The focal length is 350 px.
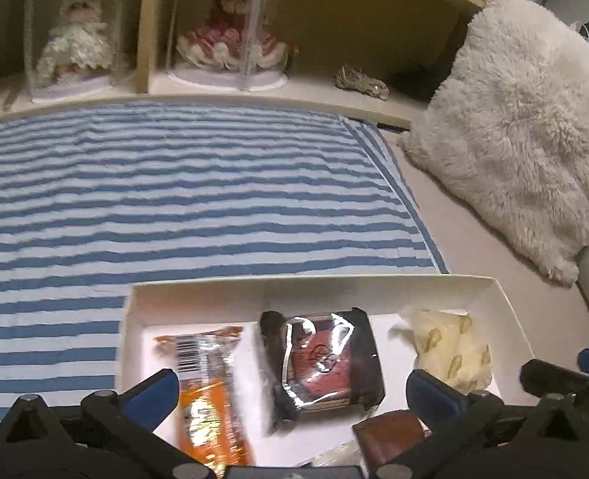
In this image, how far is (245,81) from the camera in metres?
0.467

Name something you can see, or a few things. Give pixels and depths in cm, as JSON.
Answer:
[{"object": "white box", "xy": [510, 310], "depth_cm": 27.1}]

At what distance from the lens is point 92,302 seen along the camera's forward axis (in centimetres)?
22.8

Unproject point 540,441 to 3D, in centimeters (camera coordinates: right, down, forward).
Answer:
(5.8, 4.4, 5.5)

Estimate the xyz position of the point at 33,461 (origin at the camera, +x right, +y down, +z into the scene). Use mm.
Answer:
(-56, 44, 45)

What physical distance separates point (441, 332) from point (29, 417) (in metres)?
0.273

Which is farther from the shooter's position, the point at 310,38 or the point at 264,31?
the point at 310,38

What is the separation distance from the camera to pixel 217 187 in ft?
1.103

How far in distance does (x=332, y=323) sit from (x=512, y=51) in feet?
1.469

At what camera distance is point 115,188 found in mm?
304

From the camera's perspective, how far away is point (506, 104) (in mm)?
378

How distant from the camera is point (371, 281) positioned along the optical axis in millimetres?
257

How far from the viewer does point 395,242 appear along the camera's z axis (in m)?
0.345

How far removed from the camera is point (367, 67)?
71.3 cm

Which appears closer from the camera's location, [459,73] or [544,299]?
[544,299]

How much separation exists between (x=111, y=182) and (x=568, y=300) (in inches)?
25.54

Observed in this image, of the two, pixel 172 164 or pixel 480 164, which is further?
pixel 480 164

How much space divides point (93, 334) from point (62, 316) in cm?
3.1
